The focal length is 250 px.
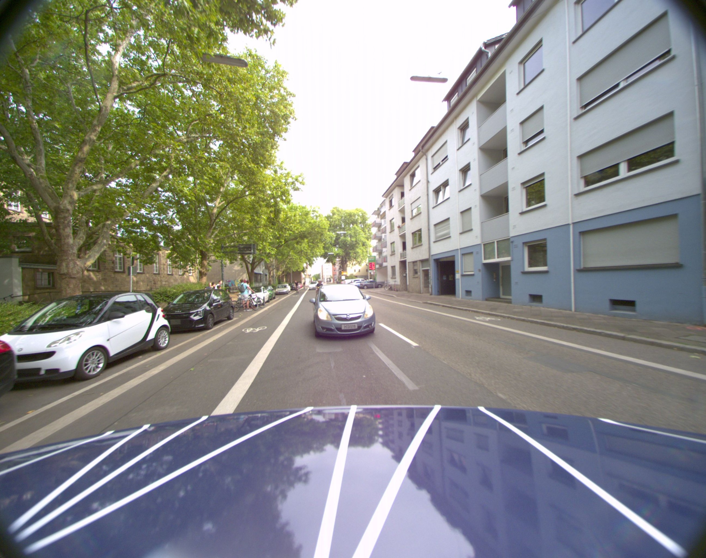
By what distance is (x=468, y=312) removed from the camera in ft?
39.4

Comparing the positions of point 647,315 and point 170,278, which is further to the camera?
point 170,278

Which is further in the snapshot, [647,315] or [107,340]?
[647,315]

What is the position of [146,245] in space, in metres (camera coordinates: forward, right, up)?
(29.15, -24.39, 4.24)

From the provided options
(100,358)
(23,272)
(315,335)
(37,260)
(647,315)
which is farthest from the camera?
(37,260)

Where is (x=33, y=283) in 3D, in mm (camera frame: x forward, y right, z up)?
(20737, -26873, -138)

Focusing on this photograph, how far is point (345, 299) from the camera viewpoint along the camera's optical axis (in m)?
8.32

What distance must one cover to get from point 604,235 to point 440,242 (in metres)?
10.8

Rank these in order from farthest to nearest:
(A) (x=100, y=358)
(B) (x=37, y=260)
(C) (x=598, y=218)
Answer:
(B) (x=37, y=260) → (C) (x=598, y=218) → (A) (x=100, y=358)

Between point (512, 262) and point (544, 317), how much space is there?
11.8 feet

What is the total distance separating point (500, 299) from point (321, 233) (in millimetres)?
26408

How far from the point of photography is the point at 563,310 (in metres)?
9.70

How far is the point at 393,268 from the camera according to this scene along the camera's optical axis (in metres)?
31.3

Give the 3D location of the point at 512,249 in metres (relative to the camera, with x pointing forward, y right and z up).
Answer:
(12.09, 7.71, 1.55)

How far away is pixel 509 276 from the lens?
14052 mm

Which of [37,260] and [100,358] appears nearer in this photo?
[100,358]

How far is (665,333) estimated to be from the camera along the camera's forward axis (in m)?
6.39

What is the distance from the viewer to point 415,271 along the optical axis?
24643mm

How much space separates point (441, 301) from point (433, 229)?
6455 millimetres

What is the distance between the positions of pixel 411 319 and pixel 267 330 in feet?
18.4

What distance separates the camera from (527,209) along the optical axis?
37.4ft

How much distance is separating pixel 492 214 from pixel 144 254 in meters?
36.7

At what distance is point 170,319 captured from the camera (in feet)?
26.9
